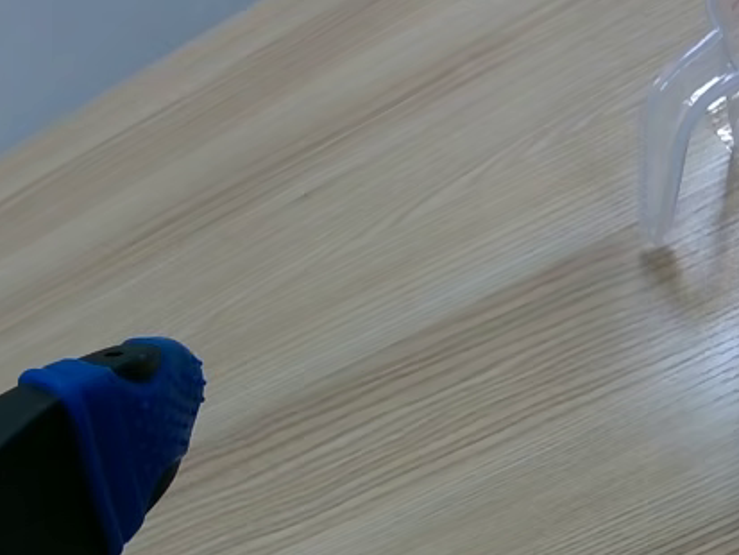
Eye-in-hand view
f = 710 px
- camera to the point at (x=698, y=76) longer than camera to the point at (x=416, y=163)? Return a boolean.
= false
- Could you figure out which of the point at (x=186, y=239) and the point at (x=147, y=108) is farther away?
= point at (x=147, y=108)
- Which sits further from the lens, the point at (x=25, y=310) or the point at (x=627, y=387)?
= point at (x=25, y=310)
